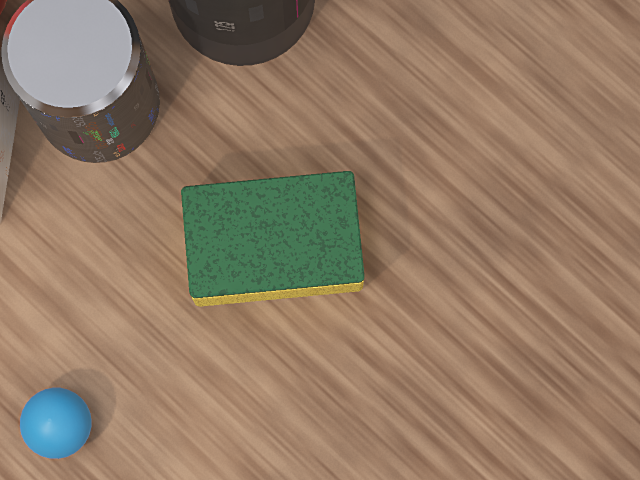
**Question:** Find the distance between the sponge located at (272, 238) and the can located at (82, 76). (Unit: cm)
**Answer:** 14.2

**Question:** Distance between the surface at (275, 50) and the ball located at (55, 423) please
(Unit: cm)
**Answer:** 25.3

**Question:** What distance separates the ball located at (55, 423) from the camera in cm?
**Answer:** 87.0

